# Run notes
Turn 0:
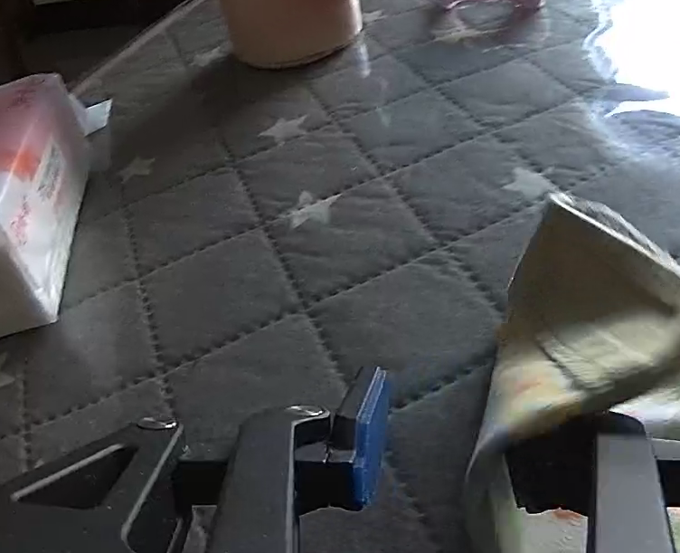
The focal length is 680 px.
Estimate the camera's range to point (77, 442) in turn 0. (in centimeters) 20.3cm.
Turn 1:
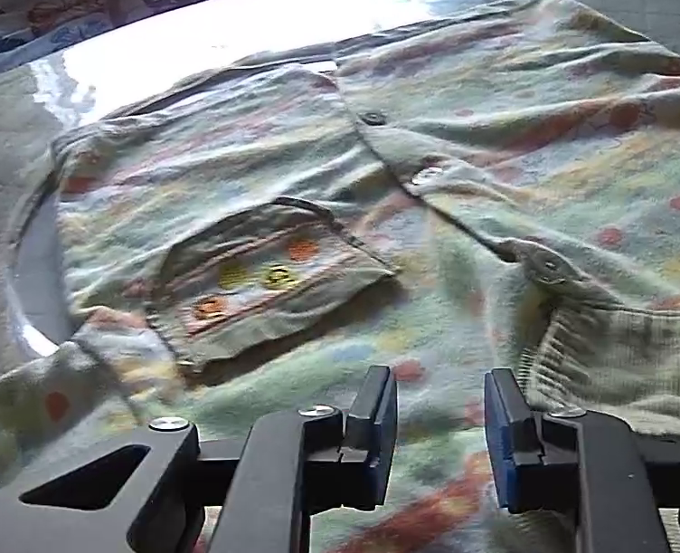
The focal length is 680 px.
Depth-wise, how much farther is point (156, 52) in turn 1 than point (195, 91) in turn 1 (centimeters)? 7.8cm.
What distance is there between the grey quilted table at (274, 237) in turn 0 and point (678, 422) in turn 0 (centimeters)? 16.4cm.
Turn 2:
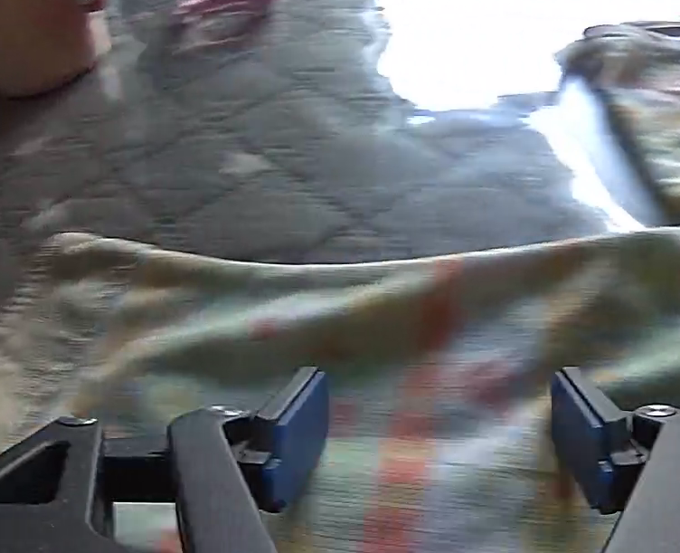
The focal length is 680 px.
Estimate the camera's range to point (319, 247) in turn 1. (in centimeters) 25.5cm.
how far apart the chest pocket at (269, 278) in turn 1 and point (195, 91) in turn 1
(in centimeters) 20.2cm.
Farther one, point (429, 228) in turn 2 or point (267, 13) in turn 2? Point (267, 13) in turn 2.
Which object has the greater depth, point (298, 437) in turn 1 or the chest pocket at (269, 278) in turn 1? The chest pocket at (269, 278) in turn 1.
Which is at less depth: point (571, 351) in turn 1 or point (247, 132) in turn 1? Point (571, 351) in turn 1.
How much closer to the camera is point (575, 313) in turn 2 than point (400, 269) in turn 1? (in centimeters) 5.2cm.
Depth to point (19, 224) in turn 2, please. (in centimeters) 26.0cm.
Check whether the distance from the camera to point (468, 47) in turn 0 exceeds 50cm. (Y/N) N.
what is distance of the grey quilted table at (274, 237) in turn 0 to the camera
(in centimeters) 26.1cm.
